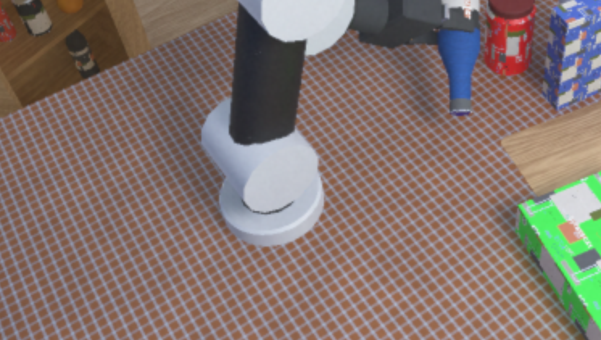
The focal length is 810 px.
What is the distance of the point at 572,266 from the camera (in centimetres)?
94.1

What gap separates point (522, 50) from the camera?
1.18m

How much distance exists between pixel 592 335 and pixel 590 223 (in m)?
0.14

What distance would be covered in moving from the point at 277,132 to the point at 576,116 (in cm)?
46.5

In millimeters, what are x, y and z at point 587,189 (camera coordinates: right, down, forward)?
(363, 25, 1003)

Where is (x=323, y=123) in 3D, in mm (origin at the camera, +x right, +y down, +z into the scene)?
(34, -71, 1218)

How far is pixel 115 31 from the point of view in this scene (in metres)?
2.60

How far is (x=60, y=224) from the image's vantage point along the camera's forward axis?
3.845ft

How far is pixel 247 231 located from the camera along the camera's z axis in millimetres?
1078

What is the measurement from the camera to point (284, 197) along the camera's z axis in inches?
40.96

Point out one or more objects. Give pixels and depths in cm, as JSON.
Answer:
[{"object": "jar", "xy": [509, 29], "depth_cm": 114.3}, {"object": "bottle", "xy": [460, 42], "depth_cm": 107.9}, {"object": "box", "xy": [580, 47], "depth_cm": 107.9}]

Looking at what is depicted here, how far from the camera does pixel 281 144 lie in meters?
0.98

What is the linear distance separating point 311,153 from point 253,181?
0.08 metres

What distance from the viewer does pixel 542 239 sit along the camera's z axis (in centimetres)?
97.0
